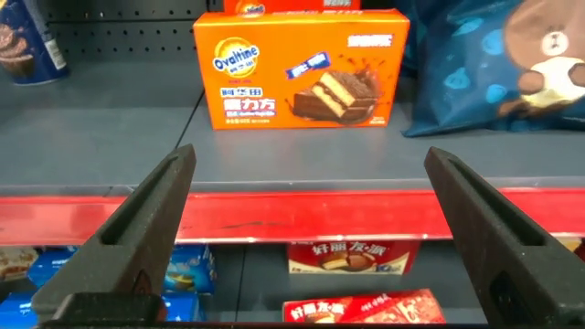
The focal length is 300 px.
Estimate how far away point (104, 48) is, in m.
0.46
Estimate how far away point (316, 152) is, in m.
0.27
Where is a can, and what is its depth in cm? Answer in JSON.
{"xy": [33, 62], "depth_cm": 37.7}
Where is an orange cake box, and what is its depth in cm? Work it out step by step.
Position in the image: (299, 68)
Opposite edges: (201, 71), (398, 68)
Span in pixels = sqrt((398 - 201)^2 + (71 - 68)^2) = 197 px
Physical span ≈ 17.6 cm
Depth = focal length * physical span / span in pixels = 300 * 17.6 / 197 = 26.8 cm
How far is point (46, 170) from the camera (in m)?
0.25
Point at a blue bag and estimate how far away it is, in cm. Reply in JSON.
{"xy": [500, 49], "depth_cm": 24.5}
